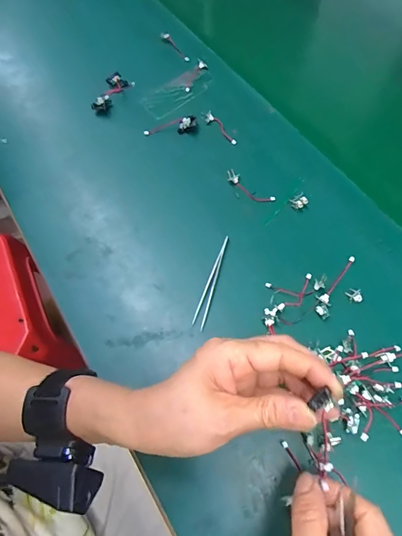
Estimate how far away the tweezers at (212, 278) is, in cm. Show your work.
Edges: (229, 238), (200, 326)
Physical span across the view ≈ 9.4 cm
Span in pixels = √((229 - 200)² + (326 - 238)²) = 93 px
Focal length ≈ 370 px
Depth = focal length × physical span / span in pixels = 370 × 9.4 / 93 = 37.4 cm
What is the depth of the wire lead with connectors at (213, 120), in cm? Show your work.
Edges: (204, 114), (236, 144)
Physical span across the view ≈ 5.3 cm
Span in pixels = √((236 - 204)² + (144 - 114)²) = 44 px
Depth = focal length × physical span / span in pixels = 370 × 5.3 / 44 = 44.6 cm
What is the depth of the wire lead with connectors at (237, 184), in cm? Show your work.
Edges: (227, 171), (274, 201)
Physical span across the view ≈ 6.3 cm
Span in pixels = √((274 - 227)² + (201 - 171)²) = 56 px
Depth = focal length × physical span / span in pixels = 370 × 6.3 / 56 = 41.6 cm
